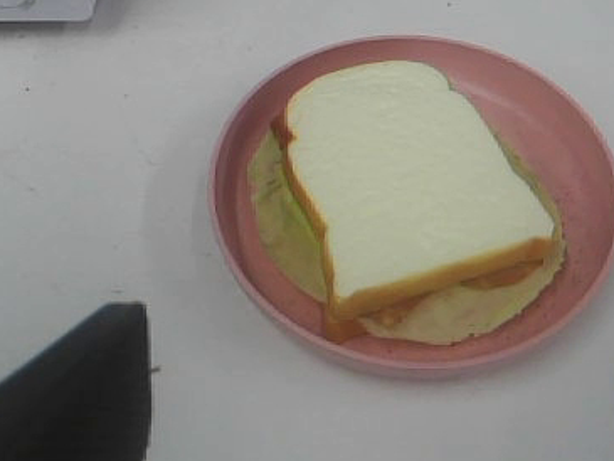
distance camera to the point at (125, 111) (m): 0.490
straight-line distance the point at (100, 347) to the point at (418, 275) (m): 0.269
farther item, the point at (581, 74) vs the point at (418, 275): point at (581, 74)
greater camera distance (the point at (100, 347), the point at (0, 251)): point at (0, 251)
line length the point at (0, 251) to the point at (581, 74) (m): 0.342
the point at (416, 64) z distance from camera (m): 0.438
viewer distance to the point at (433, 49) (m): 0.474
